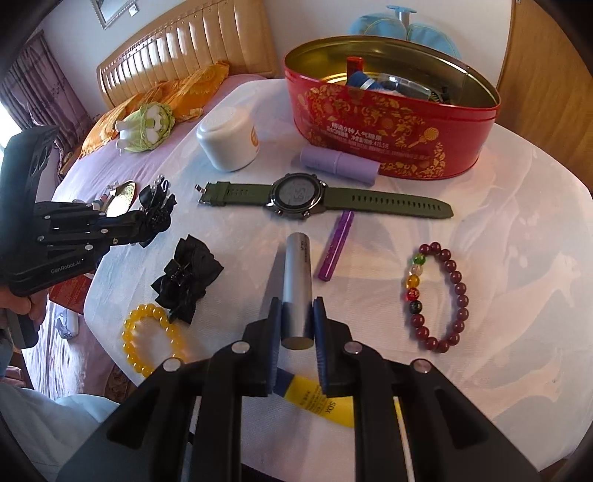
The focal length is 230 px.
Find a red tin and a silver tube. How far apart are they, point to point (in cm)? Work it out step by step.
Red tin: at (389, 126), depth ≈ 15.2 cm
Silver tube: at (297, 282), depth ≈ 13.4 cm
Gap in the image plane ≈ 13.8 cm
Depth gap = 15.2 - 13.4 = 1.8 cm
Distance = √(gap in the image plane² + depth gap²) = √(13.8² + 1.8²) = 13.9 cm
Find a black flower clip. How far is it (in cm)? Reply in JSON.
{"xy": [187, 274], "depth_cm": 15.7}
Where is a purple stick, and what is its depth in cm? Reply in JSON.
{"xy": [335, 245], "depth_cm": 16.8}
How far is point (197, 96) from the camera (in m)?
0.75
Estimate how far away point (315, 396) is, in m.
0.12
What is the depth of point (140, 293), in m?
0.18
